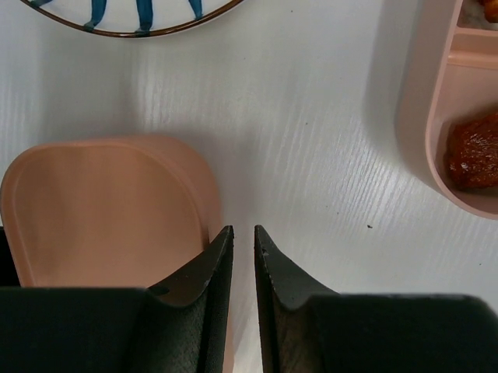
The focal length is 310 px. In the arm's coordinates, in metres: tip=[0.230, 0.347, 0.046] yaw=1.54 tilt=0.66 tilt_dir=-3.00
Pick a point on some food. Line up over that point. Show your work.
Food: pixel (472, 141)
Where the gripper would land: (249, 210)
Error right in the picture ≈ 0.108 m
Error up in the picture ≈ 0.043 m
Picture right, in the arm's axes = (cos(yaw), sin(yaw)) = (cos(1.54), sin(1.54)) = (0.031, 1.000)
Picture up, in the arm's axes = (-sin(yaw), cos(yaw)) = (-1.000, 0.031)
Move = error right × picture right + error up × picture up = 0.108 × (0.031, 1.000) + 0.043 × (-1.000, 0.031) = (-0.040, 0.109) m
Goal = tip + move = (0.230, 0.347) + (-0.040, 0.109) = (0.190, 0.456) m
Length of the move = √((-0.040)² + 0.109²) = 0.116 m
Lined up before the move (within 0.02 m)? 0.116 ≥ 0.02, so no
